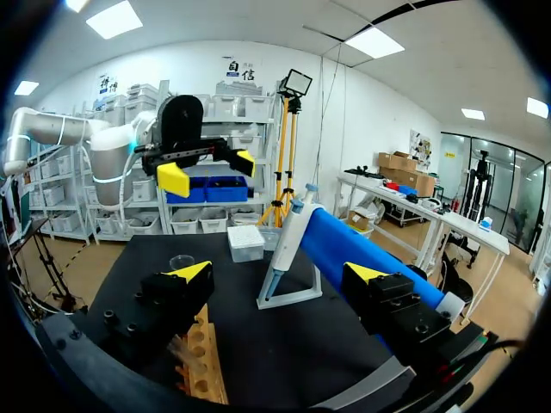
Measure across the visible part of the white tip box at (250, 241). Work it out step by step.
Physical size: about 11.0 cm
Edge pixels: (229, 245), (264, 240)
Size in pixels = sqrt((264 - 229)^2 + (245 - 240)^2) = 35 px
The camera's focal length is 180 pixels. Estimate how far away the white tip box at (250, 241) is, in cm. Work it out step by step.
Depth = focal length * physical size / size in pixels = 180 * 11.0 / 35 = 56.6 cm
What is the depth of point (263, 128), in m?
2.10
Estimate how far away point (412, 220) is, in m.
2.87
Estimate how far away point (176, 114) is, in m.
0.20
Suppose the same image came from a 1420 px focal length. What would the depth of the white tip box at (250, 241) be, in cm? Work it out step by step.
Depth = focal length * physical size / size in pixels = 1420 * 11.0 / 35 = 446.3 cm
